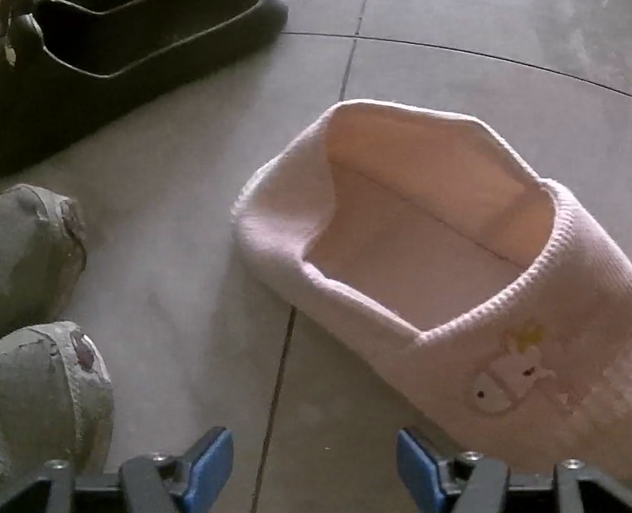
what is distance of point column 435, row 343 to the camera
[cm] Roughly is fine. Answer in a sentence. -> Measured from the camera, point column 435, row 343 is 15 cm away.
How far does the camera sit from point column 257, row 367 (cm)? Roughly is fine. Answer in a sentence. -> The camera's distance to point column 257, row 367 comes out to 20 cm.
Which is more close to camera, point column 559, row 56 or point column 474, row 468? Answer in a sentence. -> Of point column 559, row 56 and point column 474, row 468, the lower depth value goes to point column 474, row 468.
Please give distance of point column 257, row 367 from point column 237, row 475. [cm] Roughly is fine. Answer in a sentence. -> As the crow flies, point column 257, row 367 to point column 237, row 475 is 5 cm.
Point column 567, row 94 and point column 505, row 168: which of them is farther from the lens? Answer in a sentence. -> Of point column 567, row 94 and point column 505, row 168, the one farther from the camera is point column 567, row 94.
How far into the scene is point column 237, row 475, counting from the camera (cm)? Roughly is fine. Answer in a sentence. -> The picture puts point column 237, row 475 at a depth of 18 cm.
